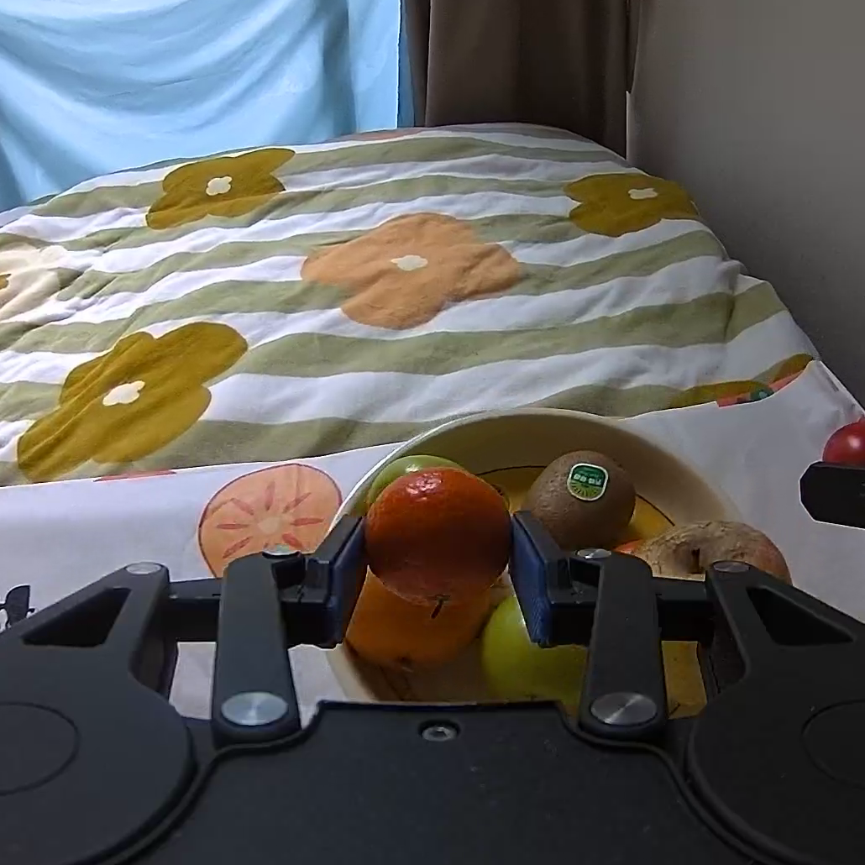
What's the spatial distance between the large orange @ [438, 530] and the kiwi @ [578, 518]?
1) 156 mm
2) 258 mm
1)

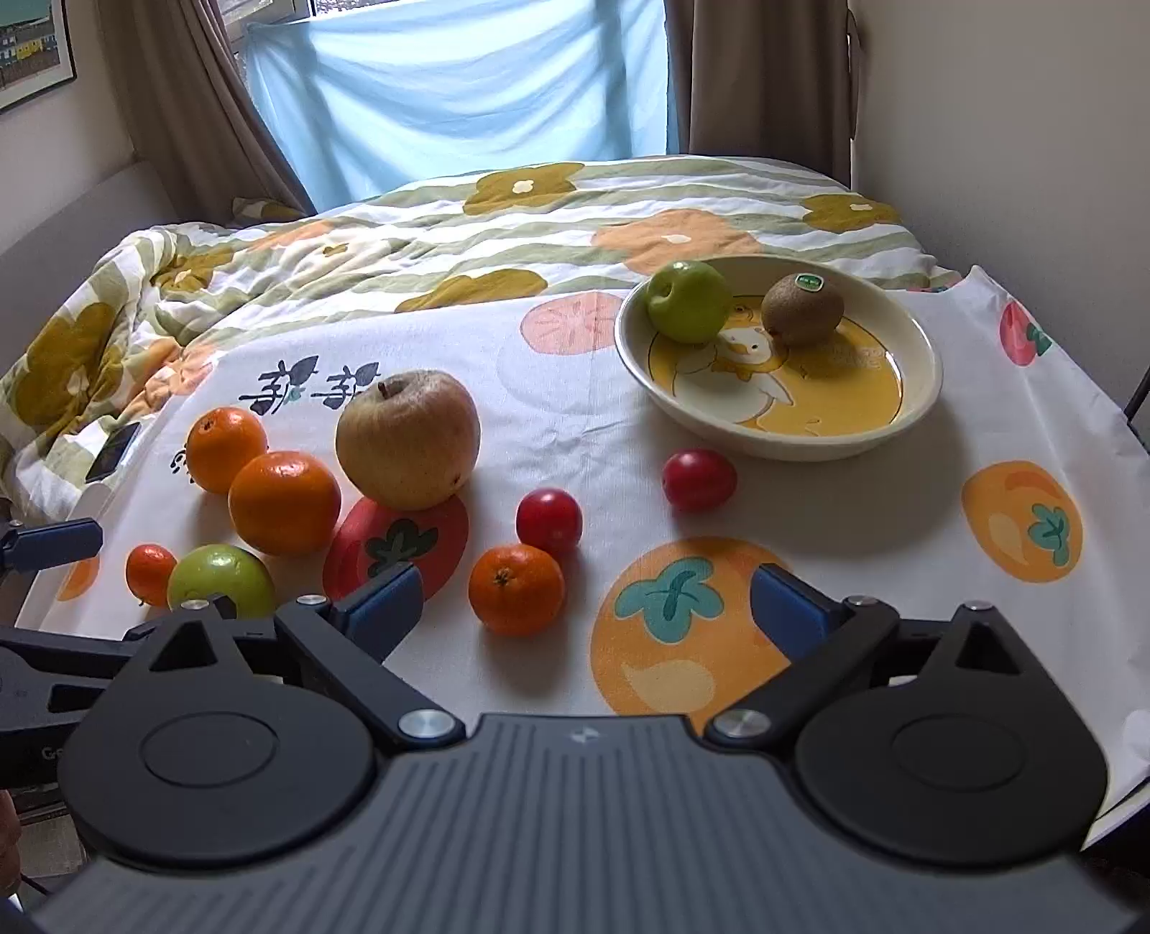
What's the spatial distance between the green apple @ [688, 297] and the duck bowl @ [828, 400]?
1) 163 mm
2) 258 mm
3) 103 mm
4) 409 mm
3)

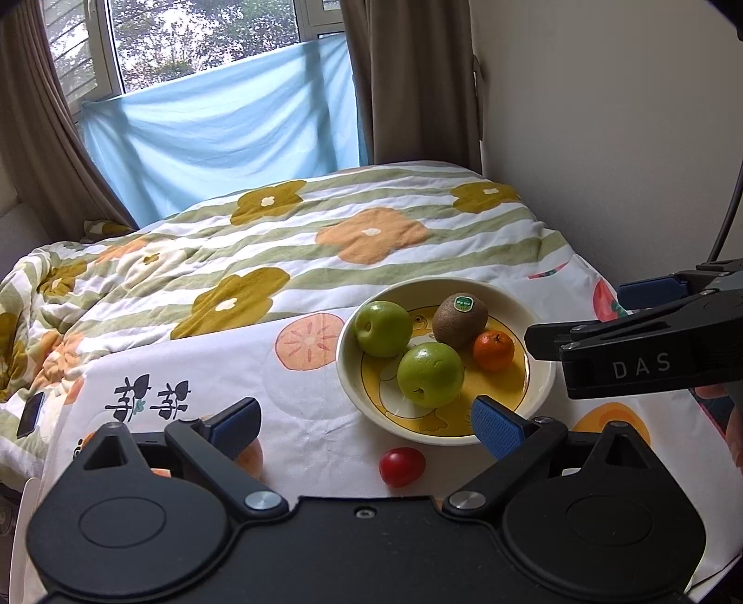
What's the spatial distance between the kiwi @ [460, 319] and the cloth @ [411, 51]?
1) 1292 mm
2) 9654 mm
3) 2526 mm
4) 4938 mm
1)

